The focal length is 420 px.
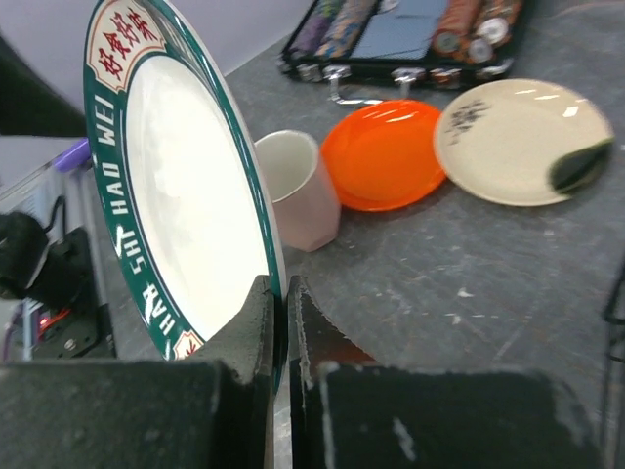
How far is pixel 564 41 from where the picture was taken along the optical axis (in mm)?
483

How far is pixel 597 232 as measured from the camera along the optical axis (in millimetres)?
371

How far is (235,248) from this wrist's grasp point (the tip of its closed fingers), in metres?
0.037

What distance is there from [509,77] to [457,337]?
30.4cm

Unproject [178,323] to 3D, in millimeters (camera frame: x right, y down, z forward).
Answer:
(-74, 49, 228)

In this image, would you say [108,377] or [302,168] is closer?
[108,377]

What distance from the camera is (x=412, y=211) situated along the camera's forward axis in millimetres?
439

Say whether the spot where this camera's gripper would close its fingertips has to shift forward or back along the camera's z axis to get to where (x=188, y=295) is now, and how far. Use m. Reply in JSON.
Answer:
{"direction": "forward", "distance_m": 0.072}

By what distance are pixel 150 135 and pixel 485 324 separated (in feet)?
0.994

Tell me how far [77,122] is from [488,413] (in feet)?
0.934

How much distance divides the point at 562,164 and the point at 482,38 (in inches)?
7.02

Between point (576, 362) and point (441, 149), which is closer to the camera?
point (576, 362)

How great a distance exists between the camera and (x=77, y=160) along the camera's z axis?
0.665m

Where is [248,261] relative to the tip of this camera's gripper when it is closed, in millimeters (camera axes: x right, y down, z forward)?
(-16, -6, 23)

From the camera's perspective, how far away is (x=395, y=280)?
0.407 m

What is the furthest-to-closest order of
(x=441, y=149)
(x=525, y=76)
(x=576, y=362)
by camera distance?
1. (x=525, y=76)
2. (x=441, y=149)
3. (x=576, y=362)

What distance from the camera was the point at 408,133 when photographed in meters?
0.478

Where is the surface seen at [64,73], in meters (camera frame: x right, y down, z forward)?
(-0.386, -0.250, 0.632)

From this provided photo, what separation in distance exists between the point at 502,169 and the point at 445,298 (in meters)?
0.140

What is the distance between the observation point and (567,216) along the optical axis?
38.6cm

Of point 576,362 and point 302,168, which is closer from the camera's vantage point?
point 576,362

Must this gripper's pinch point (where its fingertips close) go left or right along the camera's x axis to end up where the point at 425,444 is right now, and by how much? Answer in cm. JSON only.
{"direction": "right", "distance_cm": 1.9}

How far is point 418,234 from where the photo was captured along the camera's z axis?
0.424 meters

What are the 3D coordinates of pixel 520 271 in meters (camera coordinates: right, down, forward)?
(0.180, 0.032, 0.375)

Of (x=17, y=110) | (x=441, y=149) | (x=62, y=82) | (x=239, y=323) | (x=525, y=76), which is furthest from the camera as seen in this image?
(x=62, y=82)

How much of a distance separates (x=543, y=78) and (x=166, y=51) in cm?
43.9

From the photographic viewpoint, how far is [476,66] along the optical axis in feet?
1.500
